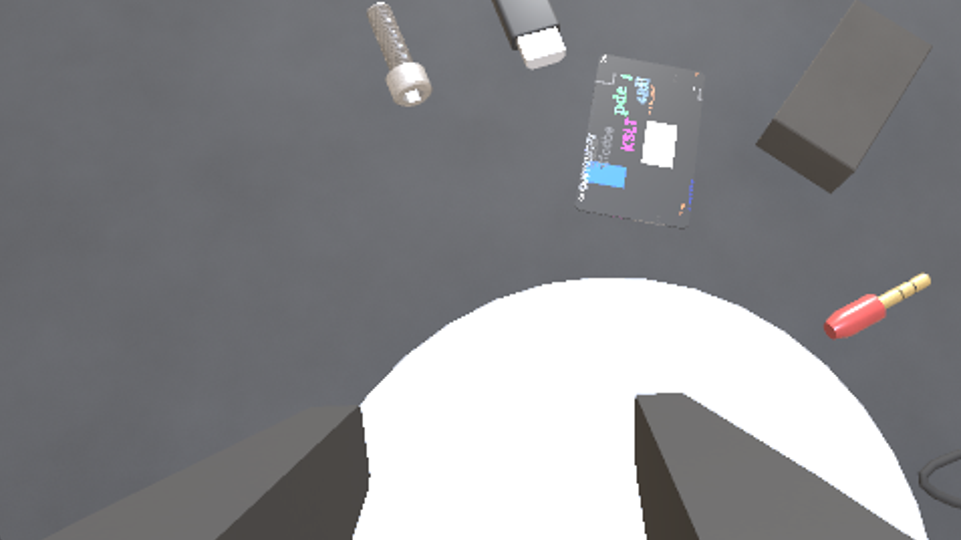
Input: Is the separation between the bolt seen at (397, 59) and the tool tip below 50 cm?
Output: yes
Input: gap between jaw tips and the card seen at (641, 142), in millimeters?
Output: 242
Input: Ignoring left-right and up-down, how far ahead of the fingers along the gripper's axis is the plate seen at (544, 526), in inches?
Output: 5.3
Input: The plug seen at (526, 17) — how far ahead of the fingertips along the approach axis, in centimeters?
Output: 25.7
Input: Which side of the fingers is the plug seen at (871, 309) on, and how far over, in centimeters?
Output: right 14.8
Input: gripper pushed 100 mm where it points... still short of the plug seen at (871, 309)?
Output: yes
